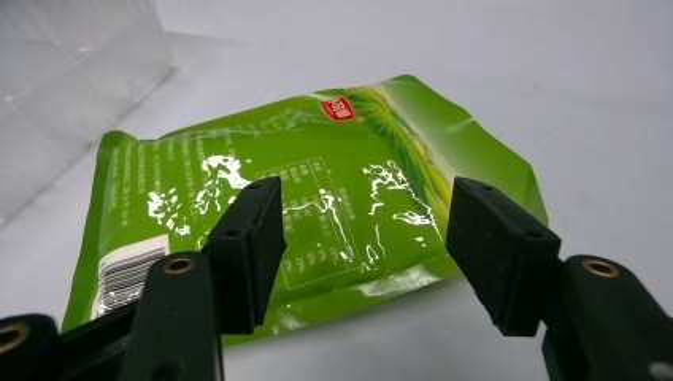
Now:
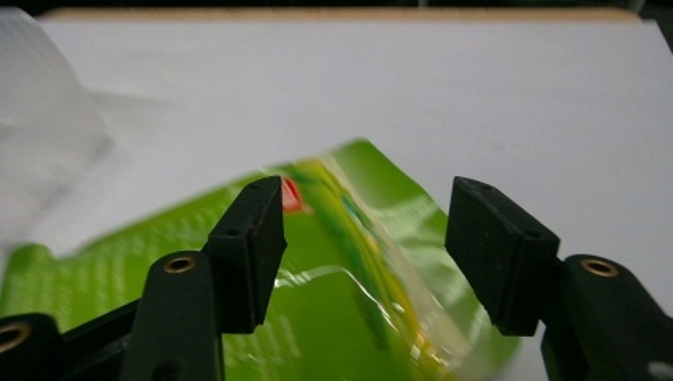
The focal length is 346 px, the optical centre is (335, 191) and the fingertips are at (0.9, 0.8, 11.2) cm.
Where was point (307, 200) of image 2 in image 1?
[358, 113]
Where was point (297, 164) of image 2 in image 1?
[348, 89]
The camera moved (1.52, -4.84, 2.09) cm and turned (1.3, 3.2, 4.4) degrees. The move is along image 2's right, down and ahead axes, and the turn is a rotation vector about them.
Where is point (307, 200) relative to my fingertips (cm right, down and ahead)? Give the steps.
Match in image 1: (358, 113)
Lens distortion: small
Corrected for the turn = (358, 113) rotated by (-1.3, -3.2, -4.4) degrees = (333, 121)
Parallax in y = 121 − 200 = -79 px
Pixels from centre = 121 − 191 = -70 px
Depth = (focal length × move down − pixels from centre × move ahead) / parallax = (346 × (-4.84) − (-70) × 2.09) / (-79) = (-1674.64 − (-146.3)) / (-79) = -1528.34 / (-79) = 19.3 cm
Right of the camera = (x − centre x) × depth / focal length = (307 − 335) × 19.3 / 346 = -1.6 cm
Down from the camera = (y − centre y) × depth / focal length = (200 − 191) × 19.3 / 346 = 0.5 cm
From the fingertips = (right, down, depth) − fingertips = (-1.6, 0.5, 19.3) − (0.9, 0.8, 11.2) = (-2.5, -0.3, 8.1) cm
If I closed now, would that point be between the fingertips? no
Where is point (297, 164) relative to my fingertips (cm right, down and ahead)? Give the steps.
Match in image 1: (348, 89)
Lens distortion: small
Corrected for the turn = (348, 89) rotated by (-1.3, -3.2, -4.4) degrees = (321, 98)
Parallax in y = 98 − 164 = -66 px
Pixels from centre = 98 − 191 = -93 px
Depth = (focal length × move down − pixels from centre × move ahead) / parallax = (346 × (-4.84) − (-93) × 2.09) / (-66) = (-1674.64 − (-194.37)) / (-66) = -1480.27 / (-66) = 22.4 cm
Right of the camera = (x − centre x) × depth / focal length = (297 − 335) × 22.4 / 346 = -2.5 cm
Down from the camera = (y − centre y) × depth / focal length = (164 − 191) × 22.4 / 346 = -1.7 cm
From the fingertips = (right, down, depth) − fingertips = (-2.5, -1.7, 22.4) − (0.9, 0.8, 11.2) = (-3.4, -2.5, 11.2) cm
If I closed now, would that point be between the fingertips? no
